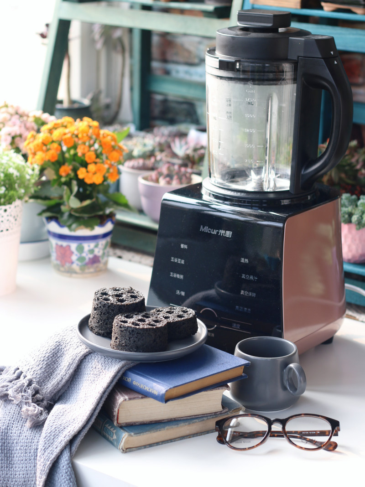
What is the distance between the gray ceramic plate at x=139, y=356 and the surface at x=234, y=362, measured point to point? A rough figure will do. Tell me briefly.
Roughly 12 cm in a straight line.

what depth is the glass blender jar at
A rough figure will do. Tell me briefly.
Close to 130 cm.

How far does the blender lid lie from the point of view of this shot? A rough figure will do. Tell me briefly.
123 cm from the camera.

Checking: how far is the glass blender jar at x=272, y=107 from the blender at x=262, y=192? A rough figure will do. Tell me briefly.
About 12 cm.

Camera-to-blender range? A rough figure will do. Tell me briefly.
Roughly 129 cm.

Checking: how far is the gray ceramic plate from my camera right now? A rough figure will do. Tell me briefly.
Approximately 112 cm.

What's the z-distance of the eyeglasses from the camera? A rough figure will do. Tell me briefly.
Somewhere near 115 cm.

